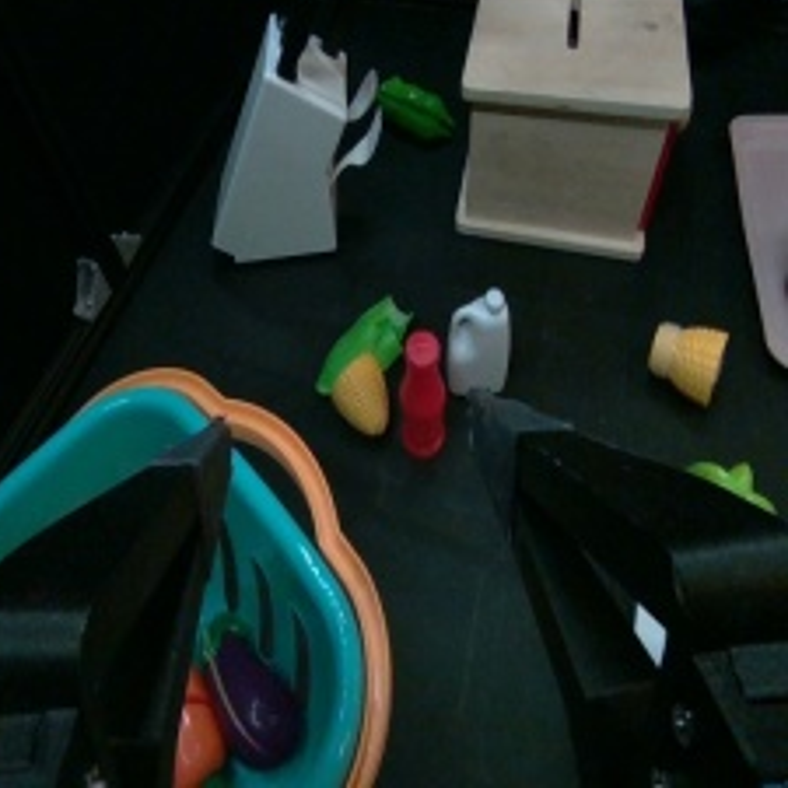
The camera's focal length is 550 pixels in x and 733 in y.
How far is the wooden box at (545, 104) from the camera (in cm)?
32.9
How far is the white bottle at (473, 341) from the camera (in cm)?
32.6
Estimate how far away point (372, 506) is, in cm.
31.7
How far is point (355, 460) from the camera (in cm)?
33.2
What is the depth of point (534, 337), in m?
0.370
